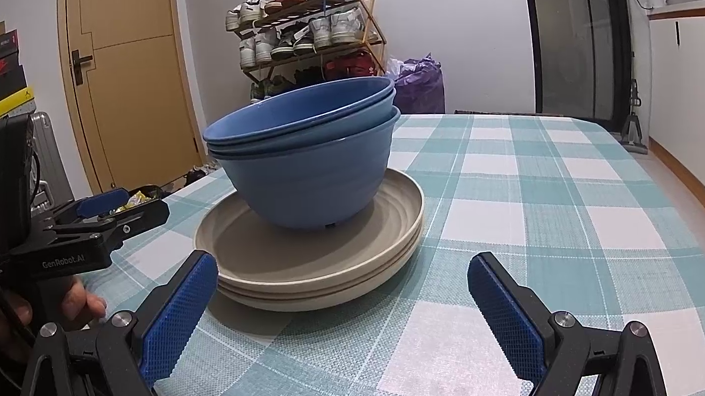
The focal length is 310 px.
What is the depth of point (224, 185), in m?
0.451
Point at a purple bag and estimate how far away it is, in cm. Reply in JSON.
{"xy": [418, 84], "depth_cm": 100.8}
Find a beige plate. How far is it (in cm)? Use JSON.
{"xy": [258, 255], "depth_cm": 23.6}
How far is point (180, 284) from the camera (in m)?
0.082
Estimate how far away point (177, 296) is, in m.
0.077
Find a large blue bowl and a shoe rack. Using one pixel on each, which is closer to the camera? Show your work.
Large blue bowl: pixel (368, 118), depth ~ 20.1 cm
Shoe rack: pixel (374, 37), depth ~ 122.8 cm
Comparison: 20.1 < 122.8
Closer: large blue bowl
